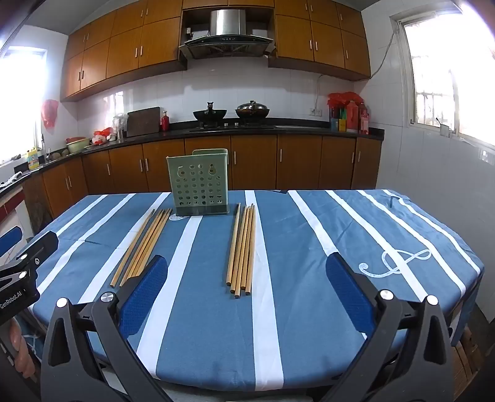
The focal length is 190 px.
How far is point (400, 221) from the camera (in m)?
0.375
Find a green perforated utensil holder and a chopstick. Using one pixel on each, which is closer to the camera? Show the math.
Green perforated utensil holder: pixel (198, 176), depth ~ 39.0 cm
Chopstick: pixel (138, 235), depth ~ 33.9 cm
Depths: 33.9 < 39.0
Closer: chopstick
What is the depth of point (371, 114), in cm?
160.8
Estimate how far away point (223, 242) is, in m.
0.333
